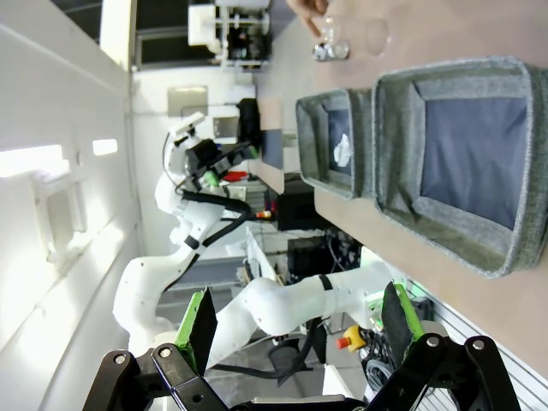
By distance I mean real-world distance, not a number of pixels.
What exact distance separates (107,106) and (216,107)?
7.438 ft

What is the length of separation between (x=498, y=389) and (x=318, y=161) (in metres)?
0.789

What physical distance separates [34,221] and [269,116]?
1.978 metres

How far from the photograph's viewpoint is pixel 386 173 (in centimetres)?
48.5

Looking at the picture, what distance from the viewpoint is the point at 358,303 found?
2.634 feet

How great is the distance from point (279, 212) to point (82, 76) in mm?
3064

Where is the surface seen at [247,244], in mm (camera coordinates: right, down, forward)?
(-239, 286, 2927)

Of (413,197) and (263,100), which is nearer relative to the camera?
(413,197)

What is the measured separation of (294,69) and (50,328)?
375.2 centimetres

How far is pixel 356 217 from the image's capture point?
2.366ft

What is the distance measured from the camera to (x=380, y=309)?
31.01 inches

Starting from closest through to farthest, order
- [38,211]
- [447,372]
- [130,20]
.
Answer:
1. [447,372]
2. [38,211]
3. [130,20]

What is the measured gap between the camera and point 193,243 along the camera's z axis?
2.556 ft

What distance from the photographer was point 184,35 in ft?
17.231

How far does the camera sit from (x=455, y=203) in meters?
0.398

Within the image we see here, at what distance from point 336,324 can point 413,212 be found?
236.7 cm

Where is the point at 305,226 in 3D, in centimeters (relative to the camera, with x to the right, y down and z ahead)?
(20.7, 8.0, 198.9)

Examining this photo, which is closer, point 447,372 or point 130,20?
point 447,372

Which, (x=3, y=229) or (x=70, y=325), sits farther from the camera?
(x=70, y=325)

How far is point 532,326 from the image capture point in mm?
265

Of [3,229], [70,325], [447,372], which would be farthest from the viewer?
[70,325]

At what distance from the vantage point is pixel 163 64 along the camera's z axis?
17.437 feet

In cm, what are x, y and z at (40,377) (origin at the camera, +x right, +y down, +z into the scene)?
(-165.8, 116.8, 156.7)
